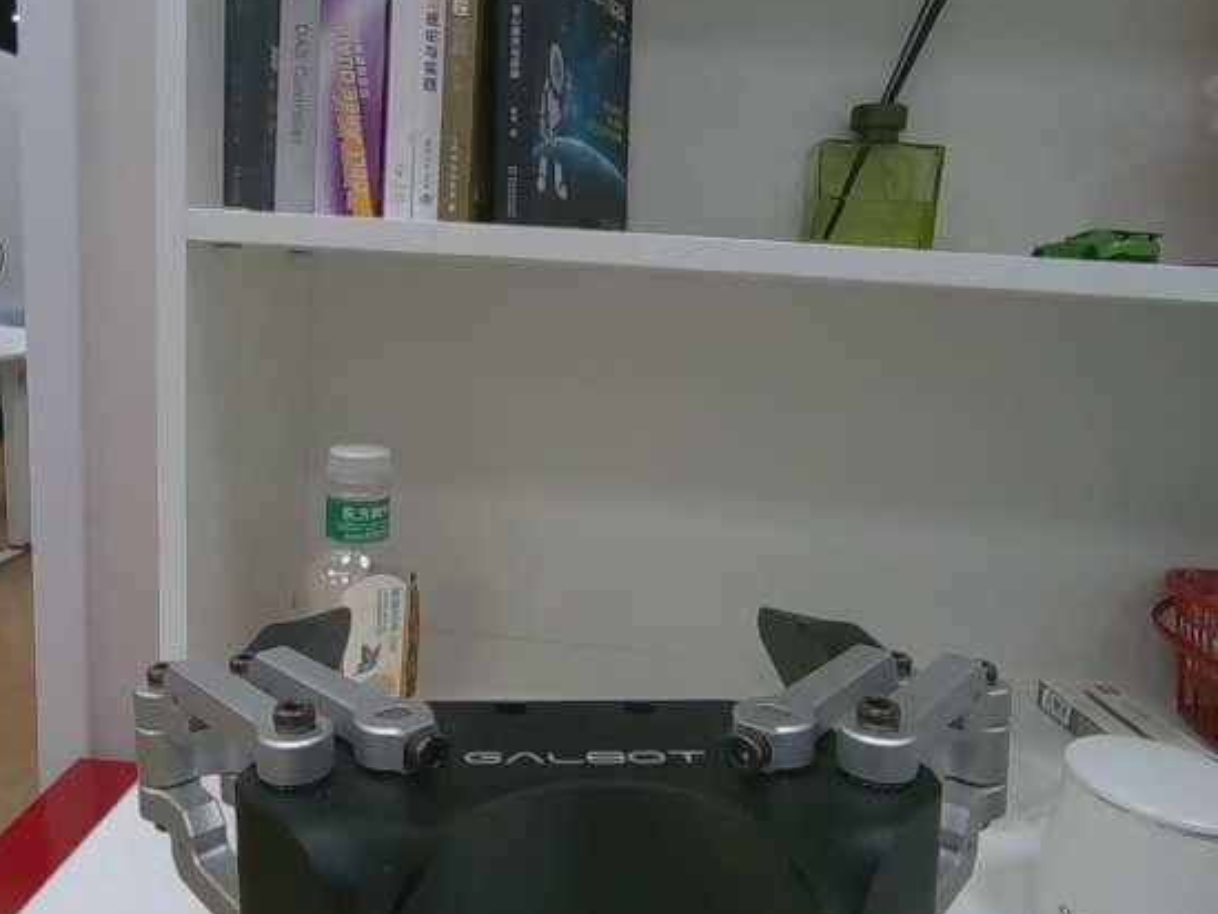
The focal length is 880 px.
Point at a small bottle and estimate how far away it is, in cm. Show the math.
Position in the image: (875, 185)
Edge pixels: (810, 170), (938, 179)
Apparent size = sqrt((938 - 810)**2 + (179 - 170)**2) = 128 px
Real size ~ 8.9 cm
Depth = focal length * real size / apparent size = 880 * 8.9 / 128 = 61.2 cm
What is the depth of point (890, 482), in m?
0.700
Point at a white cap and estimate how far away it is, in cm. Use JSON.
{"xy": [342, 462], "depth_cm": 41.2}
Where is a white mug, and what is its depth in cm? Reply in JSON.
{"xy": [1125, 877], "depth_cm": 38.8}
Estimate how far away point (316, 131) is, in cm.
53.8
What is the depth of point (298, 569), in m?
0.632
